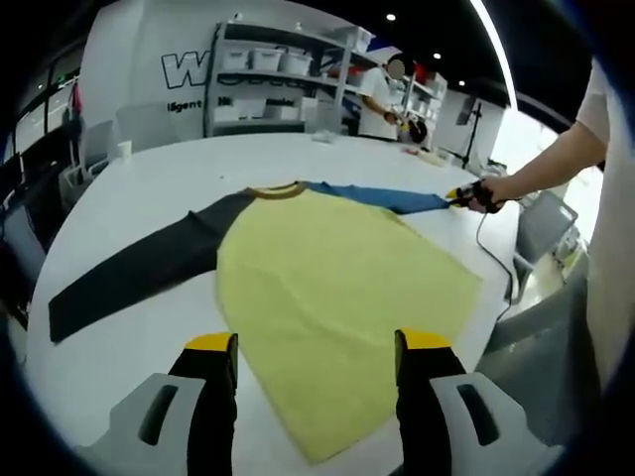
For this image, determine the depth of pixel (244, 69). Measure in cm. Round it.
141 centimeters.
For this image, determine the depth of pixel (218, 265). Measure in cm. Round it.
24 centimeters.
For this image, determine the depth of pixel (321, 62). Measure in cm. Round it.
228 centimeters.
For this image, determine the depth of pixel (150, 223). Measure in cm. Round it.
28 centimeters.
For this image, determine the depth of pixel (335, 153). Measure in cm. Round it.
82 centimeters.
